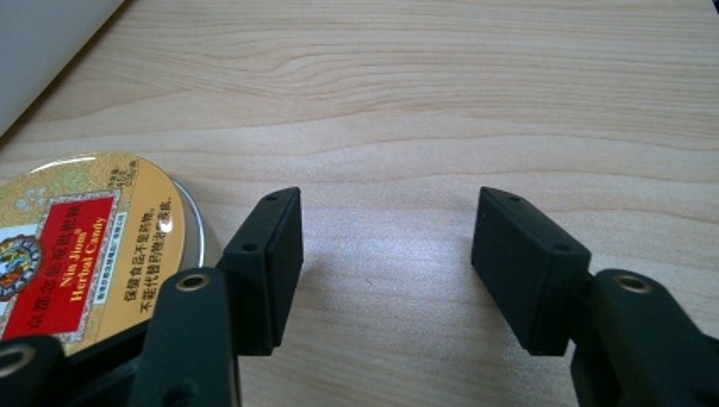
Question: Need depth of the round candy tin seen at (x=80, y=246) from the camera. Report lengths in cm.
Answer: Depth: 9.6 cm.

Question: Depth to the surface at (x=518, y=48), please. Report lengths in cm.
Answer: It's roughly 15.4 cm from the lens.

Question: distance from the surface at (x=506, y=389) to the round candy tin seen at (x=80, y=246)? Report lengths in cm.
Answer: Estimated: 11.6 cm.

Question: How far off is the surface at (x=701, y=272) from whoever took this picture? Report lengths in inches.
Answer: Looks like 4.1 in.

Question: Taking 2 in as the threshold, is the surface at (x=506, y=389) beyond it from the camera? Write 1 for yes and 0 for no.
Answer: 1

